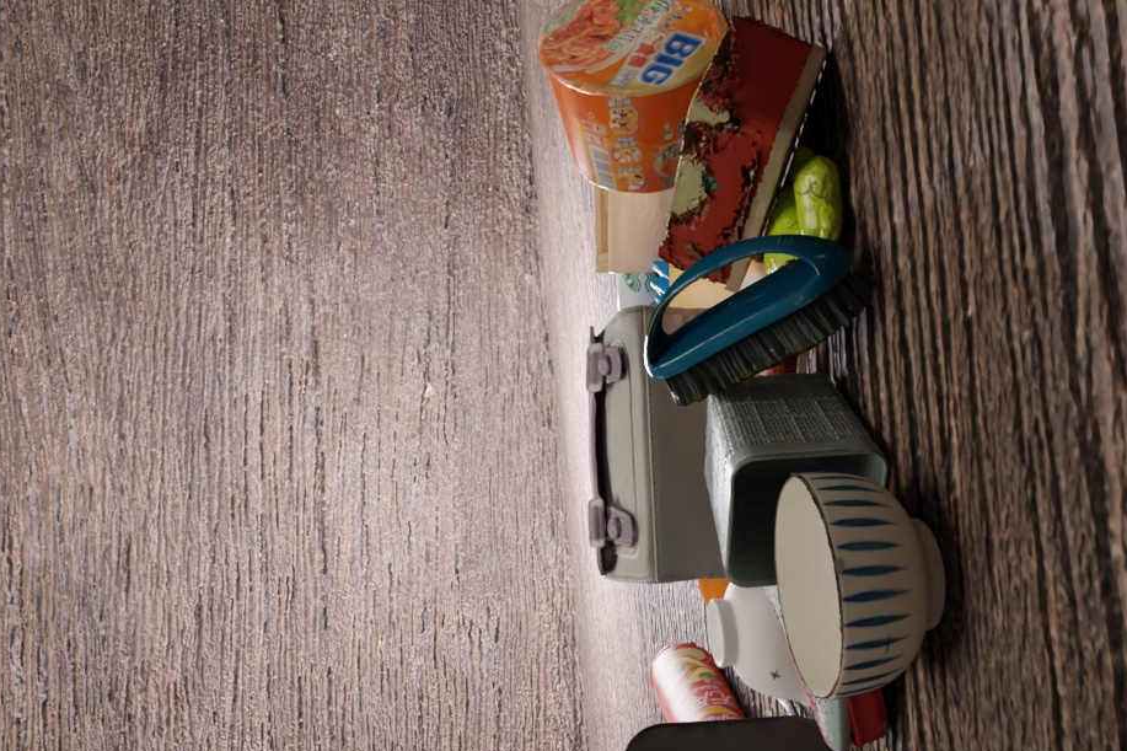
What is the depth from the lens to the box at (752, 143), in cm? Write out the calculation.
Edges: (771, 26), (683, 270)
Real span parallel to the image plane: about 16.4 cm
Apparent span = sqrt((771 - 683)^2 + (270 - 26)^2) = 259 px
Focal length: about 1130 px
Depth = focal length * real span / apparent span = 1130 * 16.4 / 259 = 71.6 cm
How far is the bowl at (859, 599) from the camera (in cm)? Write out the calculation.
Edges: (844, 474), (844, 697)
Real span parallel to the image plane: about 11.5 cm
Apparent span = 697 - 474 = 223 px
Depth = focal length * real span / apparent span = 1130 * 11.5 / 223 = 58.3 cm
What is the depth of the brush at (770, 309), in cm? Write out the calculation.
Edges: (645, 356), (851, 257)
Real span parallel to the image plane: about 13.1 cm
Apparent span = sqrt((851 - 645)^2 + (356 - 257)^2) = 229 px
Depth = focal length * real span / apparent span = 1130 * 13.1 / 229 = 64.6 cm
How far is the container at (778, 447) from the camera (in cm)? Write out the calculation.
Edges: (770, 376), (770, 585)
Real span parallel to the image plane: about 12.6 cm
Apparent span = 585 - 376 = 209 px
Depth = focal length * real span / apparent span = 1130 * 12.6 / 209 = 68.1 cm
